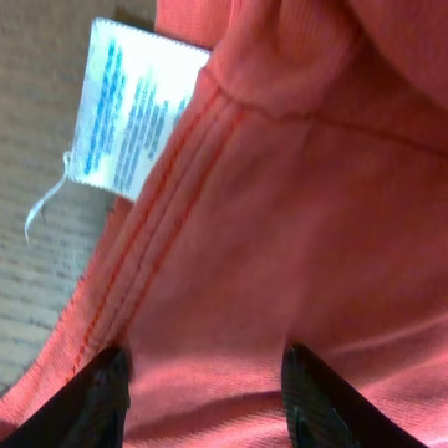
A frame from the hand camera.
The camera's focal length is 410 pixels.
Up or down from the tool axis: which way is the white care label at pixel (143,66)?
up

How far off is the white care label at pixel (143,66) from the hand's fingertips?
about 6.8 cm

